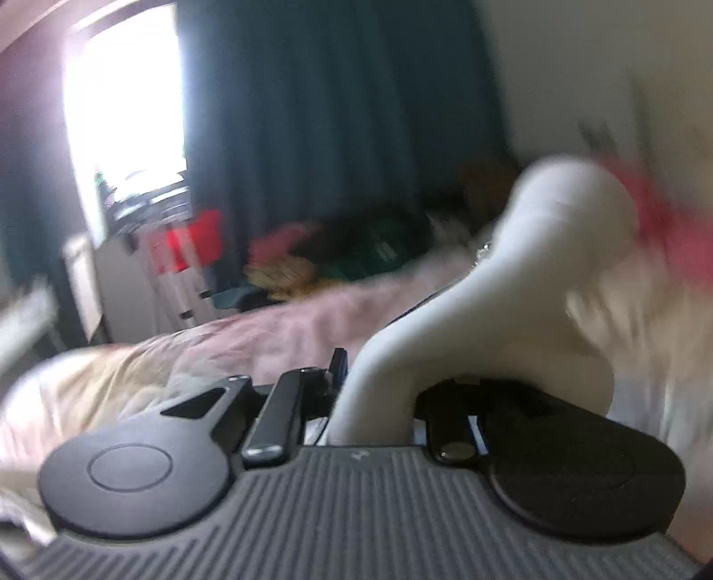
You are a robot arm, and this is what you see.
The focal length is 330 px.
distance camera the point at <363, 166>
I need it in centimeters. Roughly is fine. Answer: approx. 156 cm
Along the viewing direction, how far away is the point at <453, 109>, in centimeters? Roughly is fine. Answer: approx. 153 cm
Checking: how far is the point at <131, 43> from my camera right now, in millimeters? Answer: approx. 1245 mm
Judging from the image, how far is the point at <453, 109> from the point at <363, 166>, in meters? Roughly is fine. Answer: approx. 0.58 m
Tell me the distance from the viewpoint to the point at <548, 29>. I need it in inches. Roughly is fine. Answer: approx. 41 in
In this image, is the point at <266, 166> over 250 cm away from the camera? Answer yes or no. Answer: no
